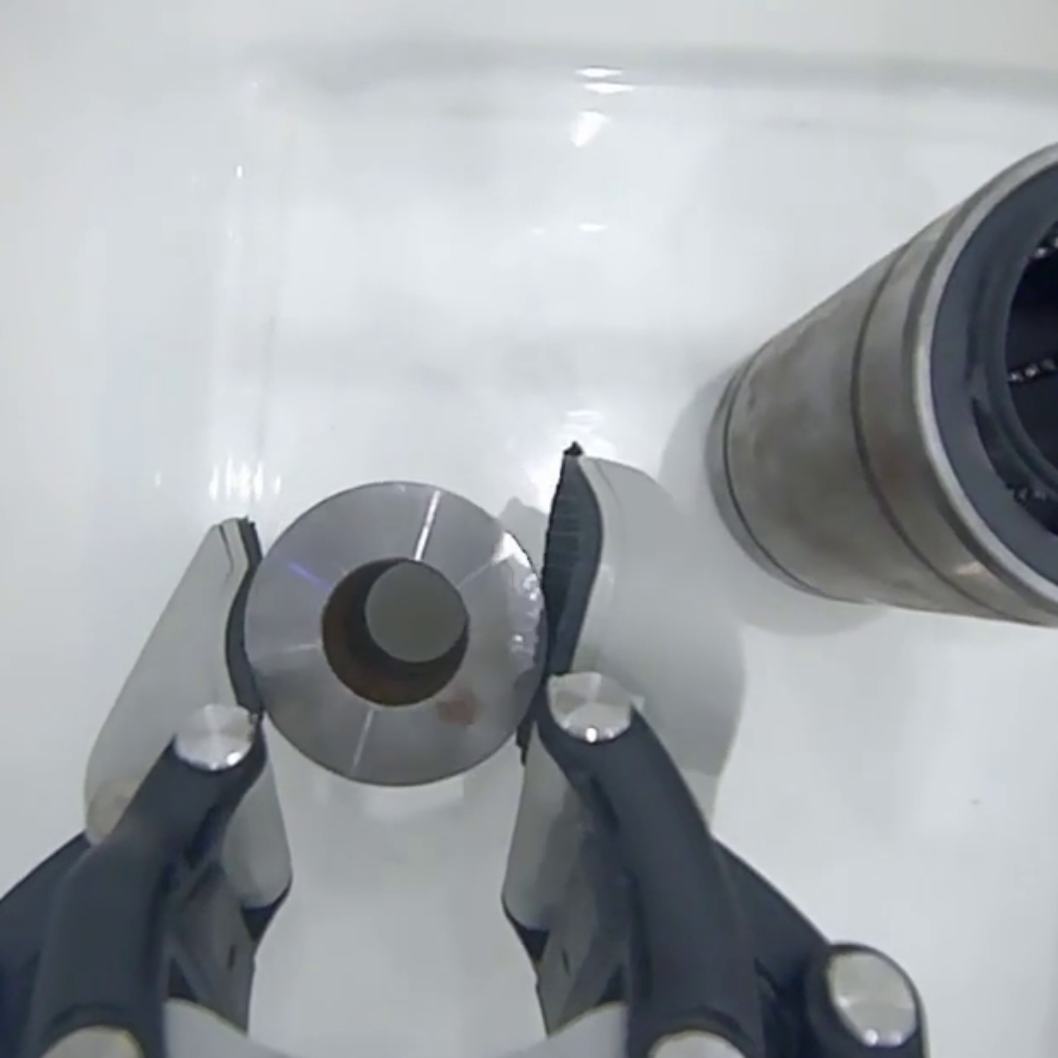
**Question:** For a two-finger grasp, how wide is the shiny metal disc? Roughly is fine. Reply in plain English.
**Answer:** Roughly 4 centimeters.

